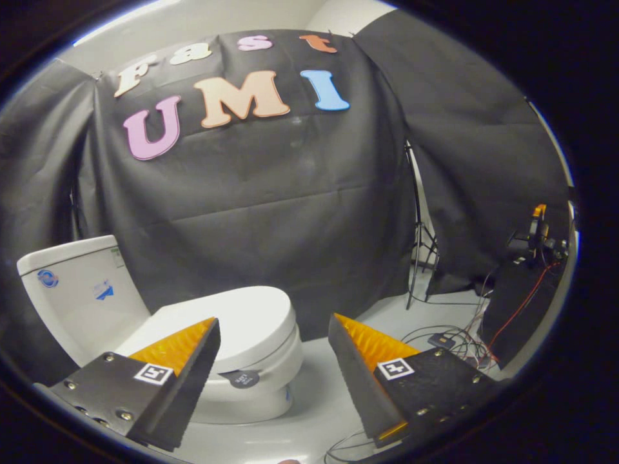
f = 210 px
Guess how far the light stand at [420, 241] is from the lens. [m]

Its depth is about 1.002 m.

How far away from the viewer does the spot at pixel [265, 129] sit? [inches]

29.0 in.

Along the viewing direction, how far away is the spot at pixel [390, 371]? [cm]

Roughly 6.6 cm from the viewpoint.

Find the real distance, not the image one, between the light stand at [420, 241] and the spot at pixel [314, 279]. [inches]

24.0 in

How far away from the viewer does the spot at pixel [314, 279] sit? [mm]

Looks like 832 mm.

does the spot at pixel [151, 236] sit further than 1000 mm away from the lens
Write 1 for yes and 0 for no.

0

